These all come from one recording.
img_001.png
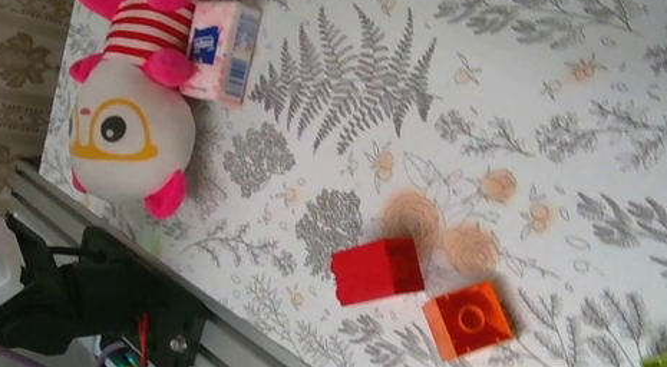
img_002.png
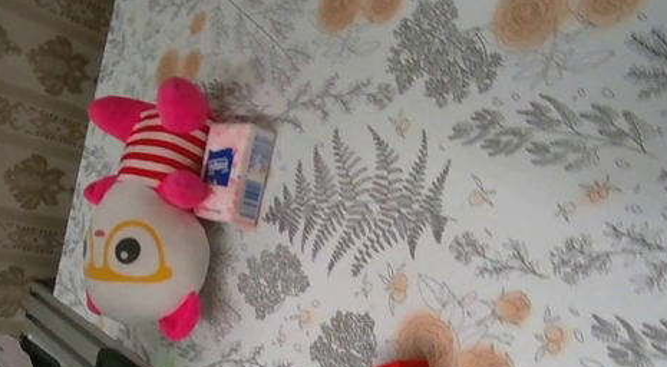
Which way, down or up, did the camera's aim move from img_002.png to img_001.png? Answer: down
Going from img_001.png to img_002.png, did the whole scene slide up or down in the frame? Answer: down
